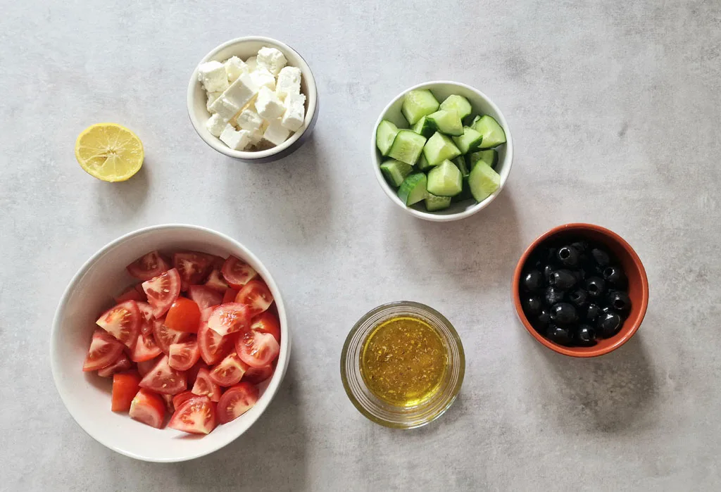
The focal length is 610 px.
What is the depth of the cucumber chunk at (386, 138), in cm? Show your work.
Endpoints: (394, 124), (380, 153)
Actual span: about 2.7 cm
Span in pixels = sqrt((394 - 380)^2 + (153 - 124)^2) = 32 px
Depth = focal length * actual span / span in pixels = 610 * 2.7 / 32 = 51.5 cm
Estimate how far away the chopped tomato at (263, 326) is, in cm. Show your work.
Endpoints: (251, 323), (280, 337)
Actual span: about 2.7 cm
Span in pixels = sqrt((280 - 251)^2 + (337 - 323)^2) = 32 px
Depth = focal length * actual span / span in pixels = 610 * 2.7 / 32 = 51.5 cm
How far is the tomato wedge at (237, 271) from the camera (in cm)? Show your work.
Endpoints: (225, 259), (248, 282)
Actual span: about 2.7 cm
Span in pixels = sqrt((248 - 225)^2 + (282 - 259)^2) = 33 px
Depth = focal length * actual span / span in pixels = 610 * 2.7 / 33 = 49.9 cm
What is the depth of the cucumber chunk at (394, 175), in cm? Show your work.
Endpoints: (381, 162), (403, 181)
Actual span: about 2.4 cm
Span in pixels = sqrt((403 - 381)^2 + (181 - 162)^2) = 29 px
Depth = focal length * actual span / span in pixels = 610 * 2.4 / 29 = 50.5 cm
